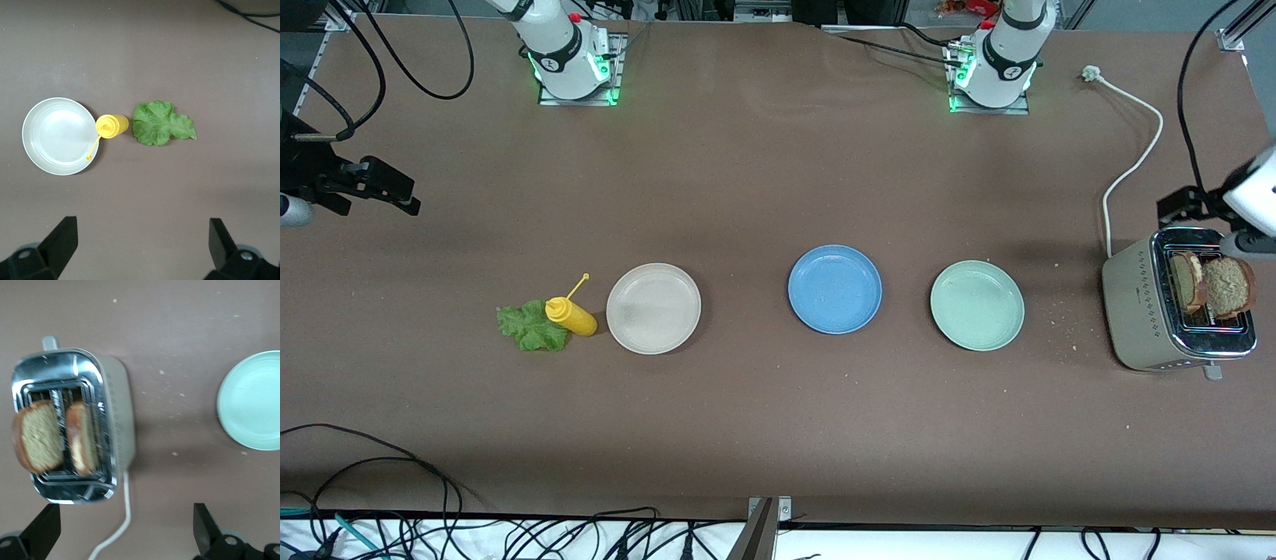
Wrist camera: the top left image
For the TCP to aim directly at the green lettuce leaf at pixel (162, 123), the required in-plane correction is 1.9 cm to the right and 5.7 cm up.
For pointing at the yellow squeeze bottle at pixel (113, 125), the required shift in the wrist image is up.
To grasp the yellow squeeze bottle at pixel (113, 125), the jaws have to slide left.
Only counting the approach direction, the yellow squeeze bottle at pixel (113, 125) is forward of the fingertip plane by 27.6 cm.
